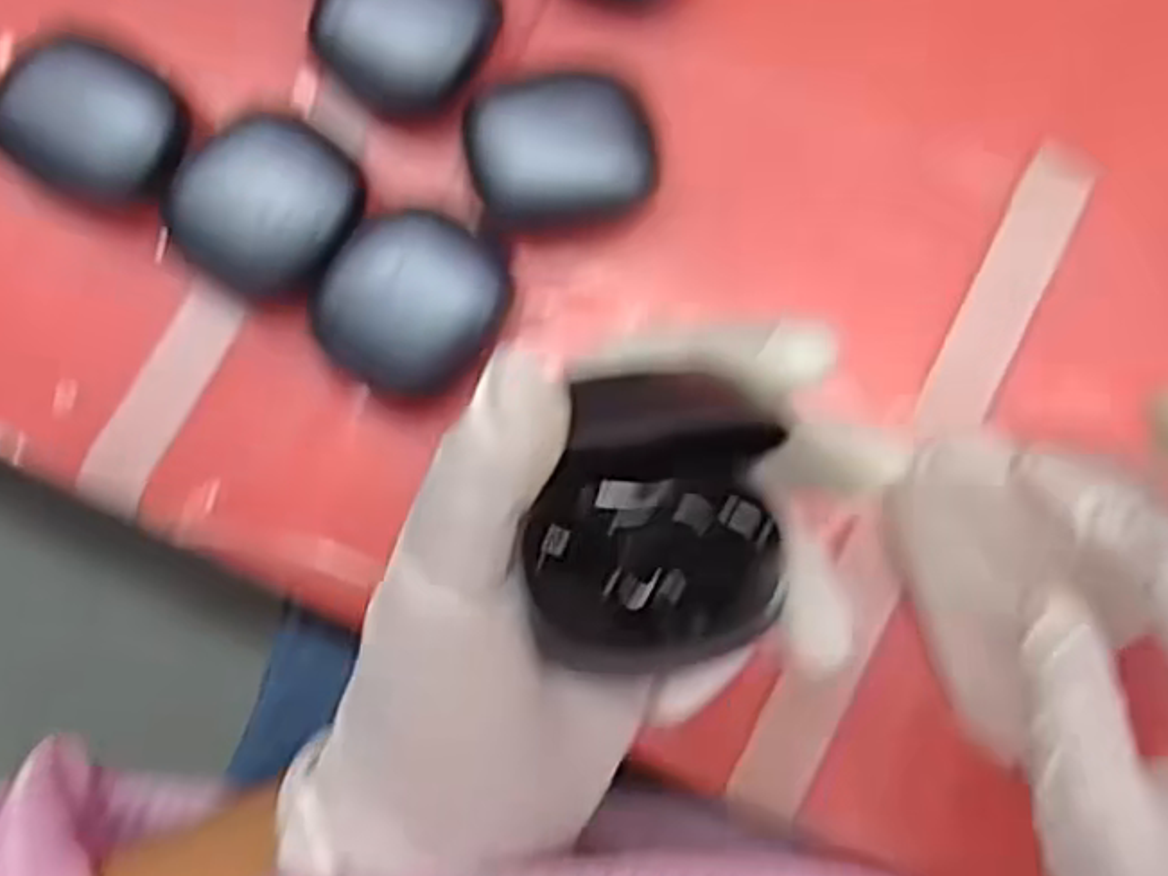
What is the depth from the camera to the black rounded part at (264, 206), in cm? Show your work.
Edges: (314, 129), (208, 278)
Actual size across the view: about 5.2 cm
Apparent size = sqrt((314 - 208)^2 + (278 - 129)^2) = 183 px
Focal length: about 1100 px
Distance from the camera = focal length * actual size / apparent size = 1100 * 5.2 / 183 = 31.3 cm
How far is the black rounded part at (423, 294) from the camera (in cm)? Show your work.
Edges: (465, 225), (357, 382)
Actual size across the view: about 5.4 cm
Apparent size = sqrt((465 - 357)^2 + (382 - 225)^2) = 191 px
Distance from the camera = focal length * actual size / apparent size = 1100 * 5.4 / 191 = 31.1 cm
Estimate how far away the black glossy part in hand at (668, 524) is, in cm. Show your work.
Edges: (651, 372), (651, 678)
Actual size across the view: about 6.4 cm
Apparent size = 678 - 372 = 306 px
Distance from the camera = focal length * actual size / apparent size = 1100 * 6.4 / 306 = 23.0 cm
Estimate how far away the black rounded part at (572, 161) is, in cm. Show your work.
Edges: (463, 152), (658, 152)
Actual size across the view: about 5.7 cm
Apparent size = 658 - 463 = 195 px
Distance from the camera = focal length * actual size / apparent size = 1100 * 5.7 / 195 = 32.2 cm
